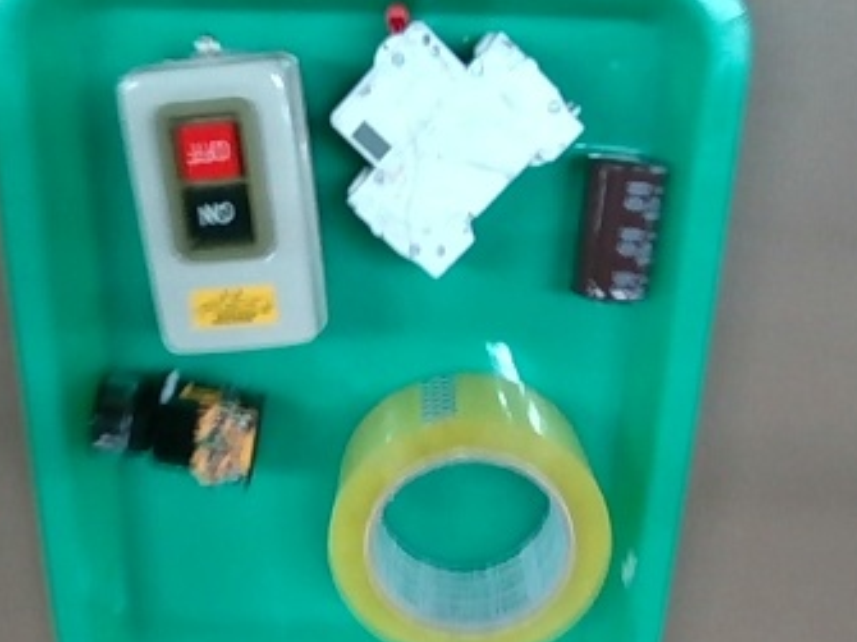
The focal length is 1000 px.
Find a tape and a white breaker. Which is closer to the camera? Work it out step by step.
Tape: pixel (469, 520), depth ~ 44.0 cm
White breaker: pixel (438, 147), depth ~ 33.9 cm
Depths: 33.9 < 44.0
Answer: white breaker
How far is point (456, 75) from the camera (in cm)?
33.1
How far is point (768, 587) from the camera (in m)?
0.451
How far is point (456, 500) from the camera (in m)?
0.436
